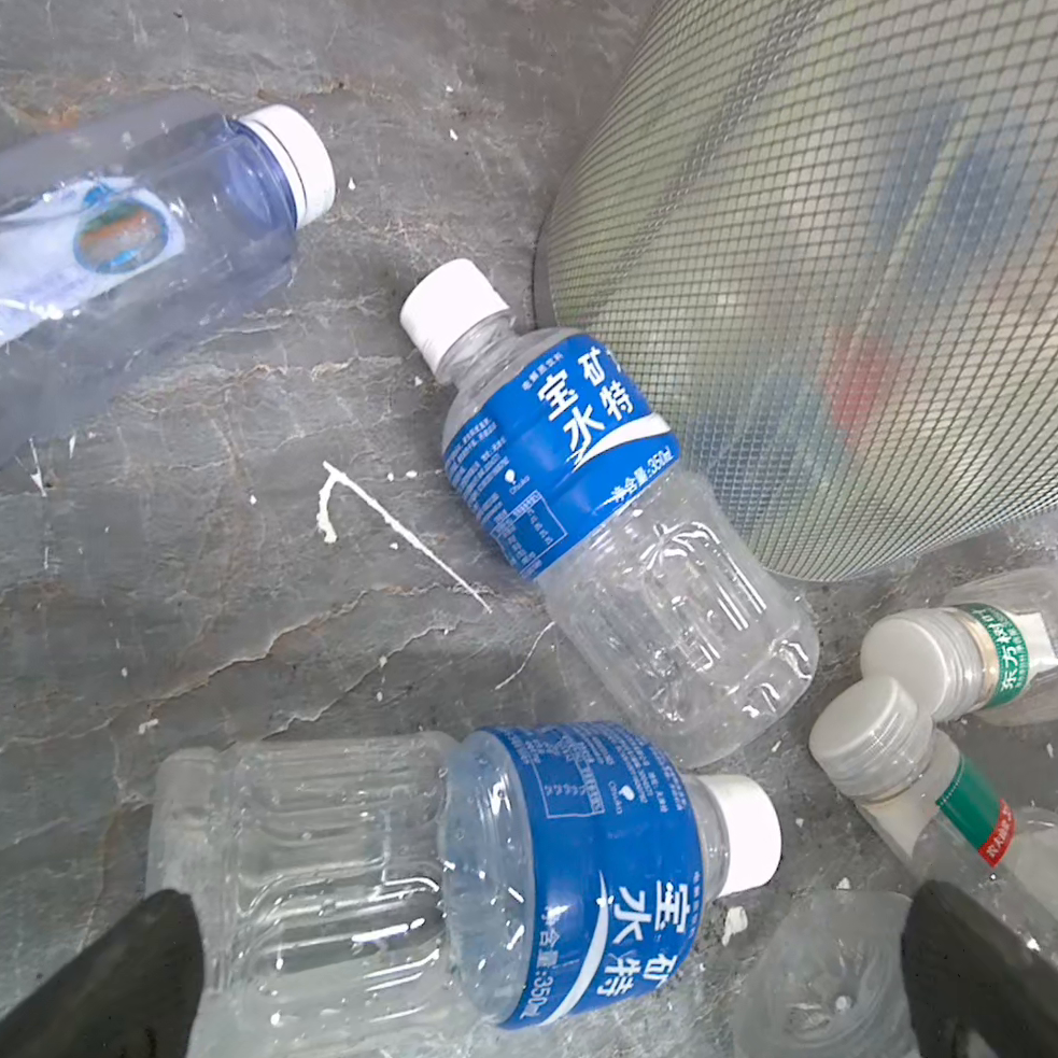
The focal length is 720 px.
the blue-labelled bottle at pixel (603,520) length: 16.0 centimeters
width across the blue-labelled bottle at pixel (603,520): 5.9 centimeters
dist the white cap at pixel (280,125) to the blue-labelled bottle at pixel (603,520): 14.7 centimeters
